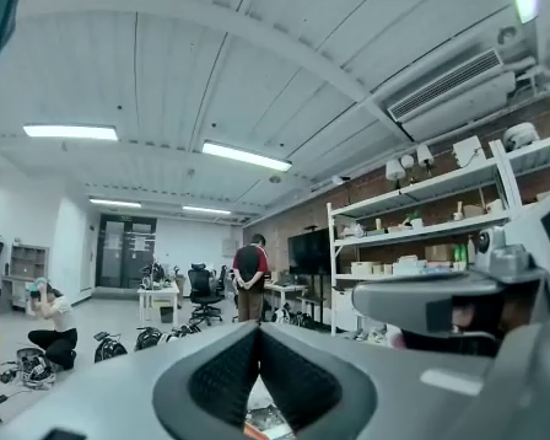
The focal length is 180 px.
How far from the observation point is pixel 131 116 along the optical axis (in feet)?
5.605

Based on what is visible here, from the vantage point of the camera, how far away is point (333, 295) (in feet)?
7.439

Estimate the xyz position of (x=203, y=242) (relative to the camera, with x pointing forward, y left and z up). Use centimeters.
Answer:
(513.2, 209.6, -66.0)

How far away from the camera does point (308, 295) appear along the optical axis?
3.232 metres

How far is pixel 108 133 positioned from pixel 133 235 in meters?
4.065

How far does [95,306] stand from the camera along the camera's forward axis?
284.5cm

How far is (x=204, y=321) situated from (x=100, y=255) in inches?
150.79

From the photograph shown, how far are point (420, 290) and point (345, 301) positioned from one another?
92.10 inches

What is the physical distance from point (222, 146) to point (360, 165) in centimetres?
205.3

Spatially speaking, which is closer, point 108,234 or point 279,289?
point 279,289

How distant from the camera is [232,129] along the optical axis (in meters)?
2.254

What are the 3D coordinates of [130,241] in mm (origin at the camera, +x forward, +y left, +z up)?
(4359, 4112, -581)

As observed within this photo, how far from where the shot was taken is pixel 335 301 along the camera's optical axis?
221.5 cm

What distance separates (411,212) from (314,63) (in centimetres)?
195.4

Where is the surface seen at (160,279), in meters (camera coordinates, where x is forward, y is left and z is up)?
(2.364, 1.701, -0.887)

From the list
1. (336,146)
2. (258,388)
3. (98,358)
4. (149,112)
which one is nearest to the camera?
(258,388)

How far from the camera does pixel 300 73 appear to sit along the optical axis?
153.4 cm

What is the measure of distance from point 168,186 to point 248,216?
8.162 feet

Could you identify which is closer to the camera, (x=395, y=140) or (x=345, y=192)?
(x=395, y=140)

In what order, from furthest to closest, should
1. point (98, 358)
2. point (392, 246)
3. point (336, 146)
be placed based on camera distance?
point (336, 146)
point (392, 246)
point (98, 358)

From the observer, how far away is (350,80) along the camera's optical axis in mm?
1505

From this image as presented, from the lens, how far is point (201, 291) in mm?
3434

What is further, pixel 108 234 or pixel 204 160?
pixel 108 234
